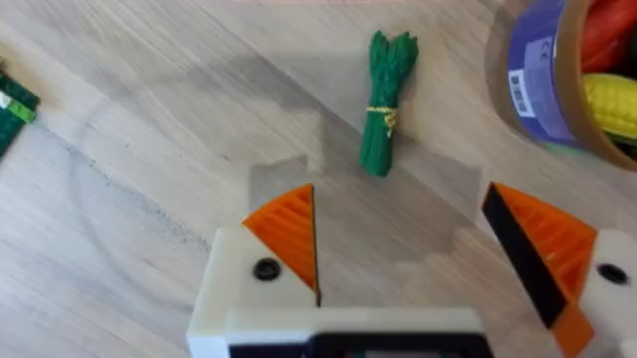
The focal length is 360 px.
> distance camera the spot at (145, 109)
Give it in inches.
approximately 10.6 inches
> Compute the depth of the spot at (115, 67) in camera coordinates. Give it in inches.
approximately 10.4 inches
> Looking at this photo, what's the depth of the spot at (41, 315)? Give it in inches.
approximately 11.4 inches
